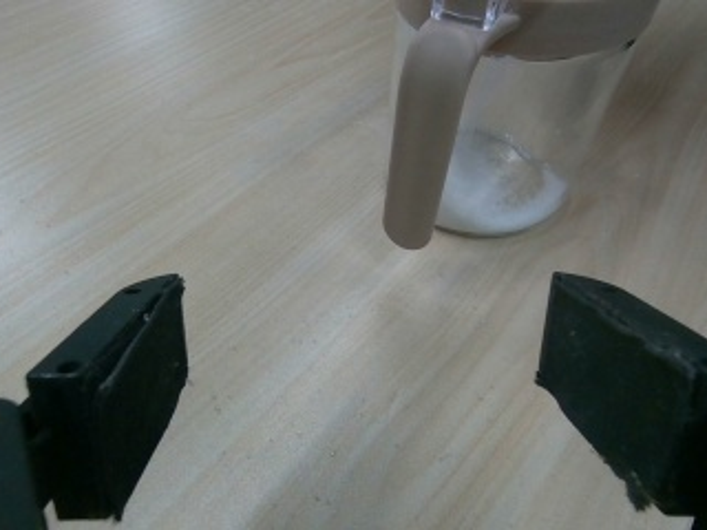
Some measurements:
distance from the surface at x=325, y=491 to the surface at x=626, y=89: 26.0 cm
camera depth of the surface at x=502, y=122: 15.7 cm
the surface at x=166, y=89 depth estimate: 27.0 cm
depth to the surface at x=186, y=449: 14.2 cm
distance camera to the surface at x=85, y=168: 22.3 cm
